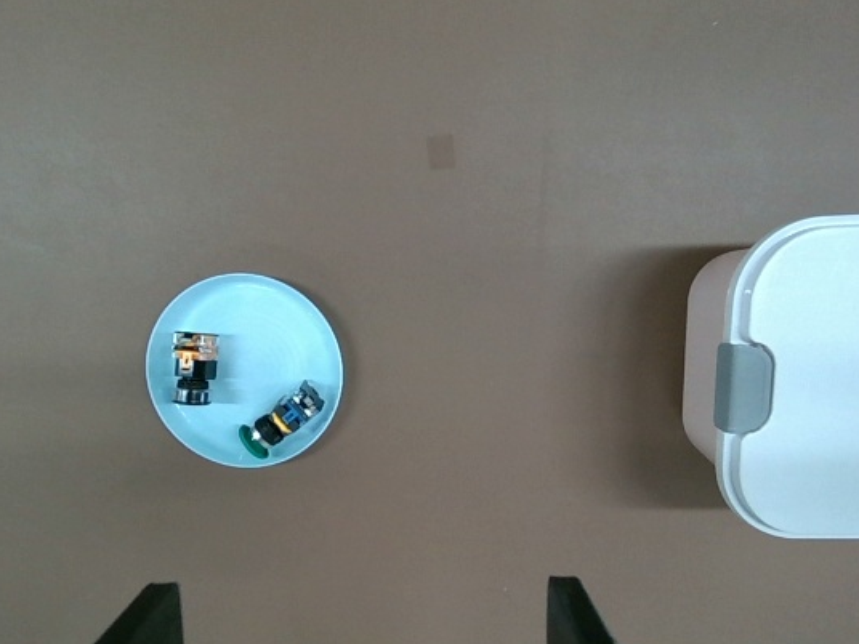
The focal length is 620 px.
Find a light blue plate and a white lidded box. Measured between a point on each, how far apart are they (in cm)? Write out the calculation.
Light blue plate: at (244, 326), depth ≈ 59.3 cm
White lidded box: at (827, 377), depth ≈ 43.6 cm
Offset in the image plane ≈ 45.5 cm
Depth offset = 59.3 − 43.6 = 15.7 cm
Total distance = √(offset in the image plane² + depth offset²) = √(45.5² + 15.7²) = 48.1 cm
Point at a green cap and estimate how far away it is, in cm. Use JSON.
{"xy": [254, 444], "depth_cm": 58.5}
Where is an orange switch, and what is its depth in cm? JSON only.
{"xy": [196, 367], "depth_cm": 56.5}
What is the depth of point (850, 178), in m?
0.566
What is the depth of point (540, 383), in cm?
59.9
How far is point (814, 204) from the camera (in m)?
0.569
